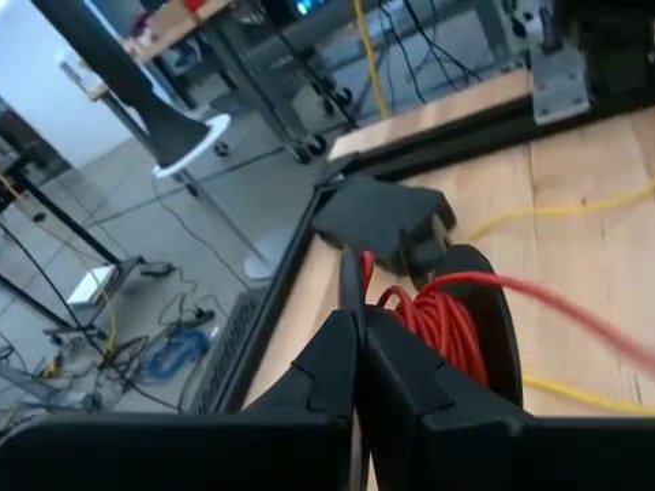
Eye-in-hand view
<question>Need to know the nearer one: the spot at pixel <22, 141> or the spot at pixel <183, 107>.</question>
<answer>the spot at pixel <22, 141></answer>
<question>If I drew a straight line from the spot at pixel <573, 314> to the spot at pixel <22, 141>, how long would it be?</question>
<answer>2629 millimeters</answer>
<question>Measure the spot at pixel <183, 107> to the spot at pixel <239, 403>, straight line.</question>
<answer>3445 millimeters</answer>
